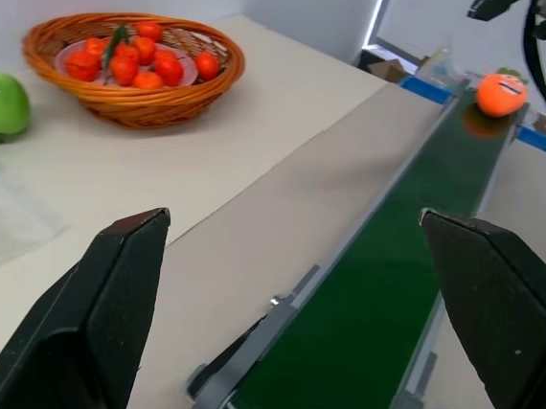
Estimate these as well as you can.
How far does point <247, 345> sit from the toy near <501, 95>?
Approx. 48.3 cm

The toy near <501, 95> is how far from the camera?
Approx. 50.5 cm

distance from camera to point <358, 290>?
Approx. 27.2 cm

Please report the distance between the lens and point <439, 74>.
Approx. 115.5 cm

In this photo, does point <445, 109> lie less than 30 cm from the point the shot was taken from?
No

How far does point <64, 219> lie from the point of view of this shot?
Approx. 33.8 cm

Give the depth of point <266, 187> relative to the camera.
Approx. 42.5 cm

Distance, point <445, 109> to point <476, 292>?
Approx. 50.0 cm

